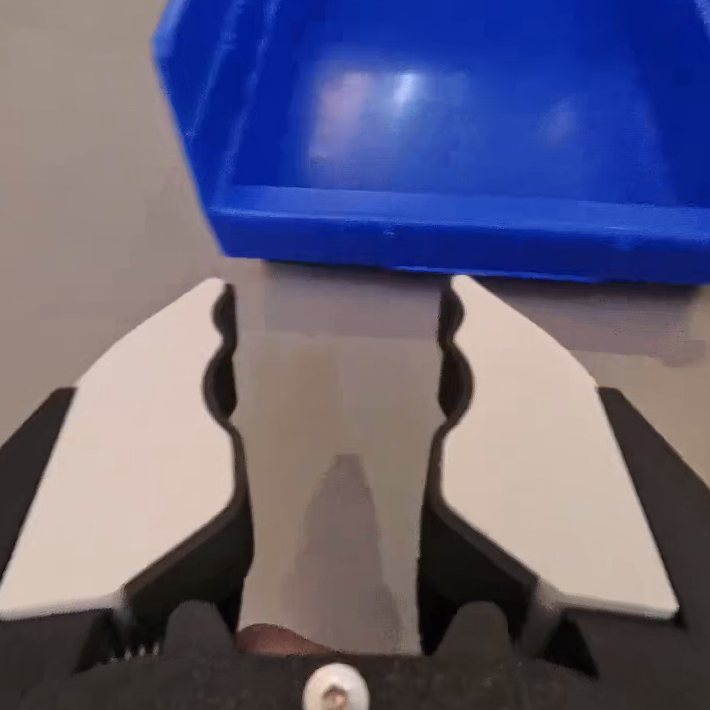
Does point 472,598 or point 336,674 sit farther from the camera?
point 472,598
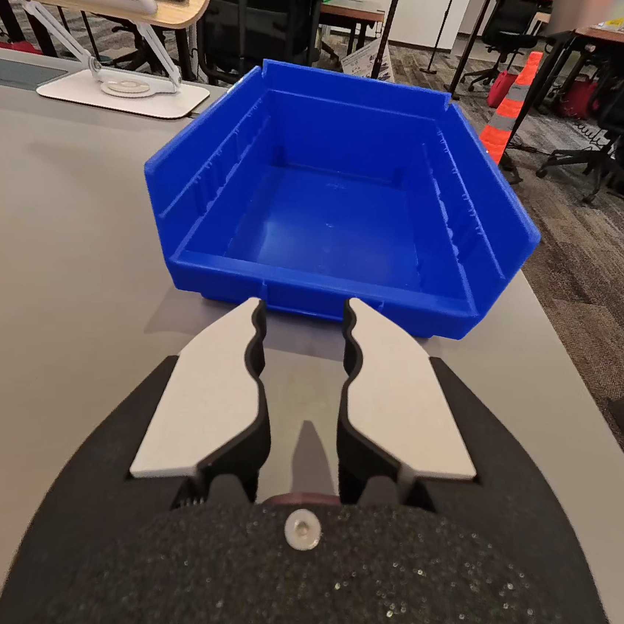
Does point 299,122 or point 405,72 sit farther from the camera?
point 405,72
